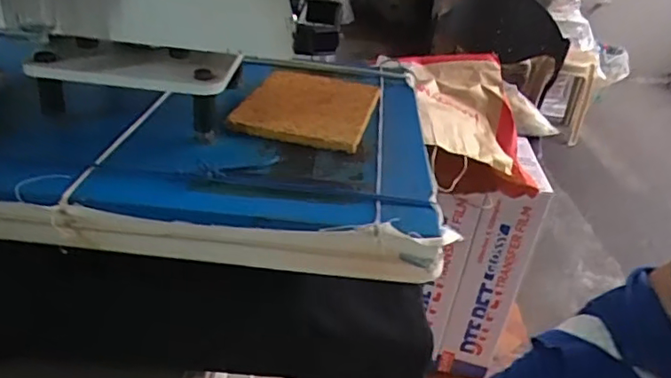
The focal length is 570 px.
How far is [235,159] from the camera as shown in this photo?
1.793 ft

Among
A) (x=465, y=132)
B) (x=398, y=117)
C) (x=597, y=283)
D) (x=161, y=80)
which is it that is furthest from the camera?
(x=597, y=283)

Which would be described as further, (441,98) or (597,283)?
(597,283)

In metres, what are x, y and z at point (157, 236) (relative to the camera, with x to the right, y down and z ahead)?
(-0.149, 0.040, 0.481)

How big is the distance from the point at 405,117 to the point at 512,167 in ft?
2.082

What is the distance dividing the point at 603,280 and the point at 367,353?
2028 mm

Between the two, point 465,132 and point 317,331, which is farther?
point 465,132

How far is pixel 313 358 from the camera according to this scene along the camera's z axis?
1.853 feet

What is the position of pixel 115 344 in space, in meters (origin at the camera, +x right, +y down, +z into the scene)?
(-0.218, 0.155, 0.571)

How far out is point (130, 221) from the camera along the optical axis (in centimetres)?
47.2

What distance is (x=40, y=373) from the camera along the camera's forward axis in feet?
1.833

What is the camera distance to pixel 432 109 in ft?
4.088

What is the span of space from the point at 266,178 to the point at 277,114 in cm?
12.4

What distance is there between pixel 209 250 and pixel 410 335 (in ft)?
0.698

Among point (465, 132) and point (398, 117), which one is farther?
point (465, 132)

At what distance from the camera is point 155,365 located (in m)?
0.578

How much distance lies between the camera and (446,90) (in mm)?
1341

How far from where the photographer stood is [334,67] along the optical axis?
76.5 centimetres

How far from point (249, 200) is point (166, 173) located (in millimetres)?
83

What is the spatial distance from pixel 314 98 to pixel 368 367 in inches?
12.17

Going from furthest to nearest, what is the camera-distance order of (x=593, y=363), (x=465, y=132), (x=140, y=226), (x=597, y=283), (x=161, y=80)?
(x=597, y=283), (x=465, y=132), (x=161, y=80), (x=140, y=226), (x=593, y=363)

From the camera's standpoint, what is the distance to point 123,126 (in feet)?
1.836

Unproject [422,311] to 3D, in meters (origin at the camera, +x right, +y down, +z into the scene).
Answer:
(0.083, 0.119, 0.553)
